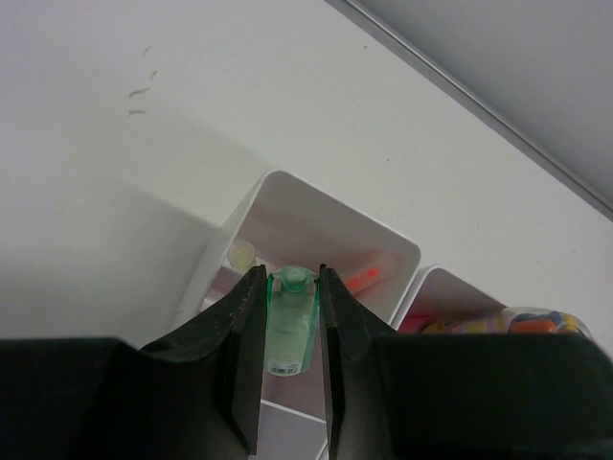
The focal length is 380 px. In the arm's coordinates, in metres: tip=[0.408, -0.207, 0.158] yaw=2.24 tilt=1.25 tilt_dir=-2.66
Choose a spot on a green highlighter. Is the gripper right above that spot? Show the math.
Green highlighter: pixel (292, 285)
Going straight down, the gripper lands at: (293, 277)
Offset right in the image ≈ -0.002 m
Offset up in the image ≈ -0.004 m
Image right, in the arm's axes = (cos(yaw), sin(yaw)) = (cos(2.24), sin(2.24)) = (-0.620, 0.784)
Image up, in the arm's axes = (-sin(yaw), cos(yaw)) = (-0.784, -0.620)
Move = offset right * image right + offset up * image up = -0.002 * (-0.620, 0.784) + (-0.004) * (-0.784, -0.620) = (0.004, 0.001) m
Target = tip + move = (0.408, -0.207) + (0.004, 0.001) = (0.412, -0.206) m
Distance to move = sqrt(0.004^2 + 0.001^2) = 0.004 m
Lined up (within 0.02 m)? 0.004 < 0.02, so yes
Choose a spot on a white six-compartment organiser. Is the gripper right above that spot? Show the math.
White six-compartment organiser: pixel (294, 224)
Going straight down, the gripper lands at: (293, 277)
Offset right in the image ≈ 0.024 m
Offset up in the image ≈ 0.042 m
Image right, in the arm's axes = (cos(yaw), sin(yaw)) = (cos(2.24), sin(2.24)) = (-0.620, 0.784)
Image up, in the arm's axes = (-sin(yaw), cos(yaw)) = (-0.784, -0.620)
Move = offset right * image right + offset up * image up = 0.024 * (-0.620, 0.784) + 0.042 * (-0.784, -0.620) = (-0.048, -0.007) m
Target = tip + move = (0.408, -0.207) + (-0.048, -0.007) = (0.360, -0.214) m
Distance to move = sqrt((-0.048)^2 + (-0.007)^2) = 0.049 m
Lined up (within 0.02 m)? 0.049 >= 0.02, so no
